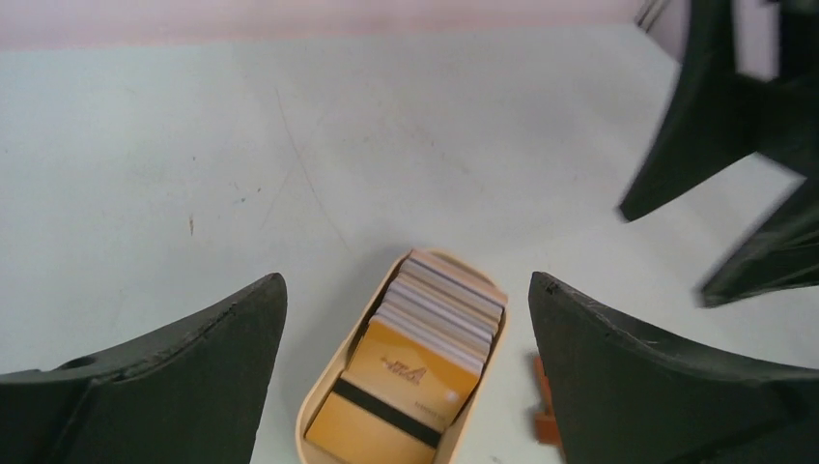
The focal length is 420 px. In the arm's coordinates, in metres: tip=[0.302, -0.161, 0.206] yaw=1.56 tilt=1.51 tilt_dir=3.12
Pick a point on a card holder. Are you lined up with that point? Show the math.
Card holder: pixel (323, 395)
Spot straight below the gripper: (360, 408)
Error right in the picture ≈ -0.027 m
Error up in the picture ≈ 0.007 m
Picture right, in the arm's axes = (cos(yaw), sin(yaw)) = (cos(1.56), sin(1.56)) = (0.011, 1.000)
Picture up, in the arm's axes = (-sin(yaw), cos(yaw)) = (-1.000, 0.011)
Move = error right × picture right + error up × picture up = -0.027 × (0.011, 1.000) + 0.007 × (-1.000, 0.011) = (-0.007, -0.027) m
Goal = tip + move = (0.302, -0.161) + (-0.007, -0.027) = (0.295, -0.188) m
Length of the move = √((-0.007)² + (-0.027)²) = 0.028 m
Lined up (within 0.02 m)? 0.028 ≥ 0.02, so no
